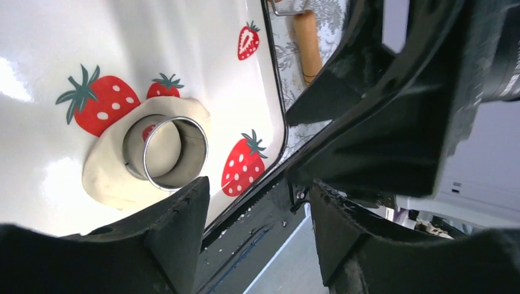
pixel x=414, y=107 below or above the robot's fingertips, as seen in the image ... above
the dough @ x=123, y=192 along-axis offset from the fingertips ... 3 centimetres
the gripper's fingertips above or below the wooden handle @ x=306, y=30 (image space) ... below
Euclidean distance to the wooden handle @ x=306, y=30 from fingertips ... 27 centimetres
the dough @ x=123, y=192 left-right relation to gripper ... left
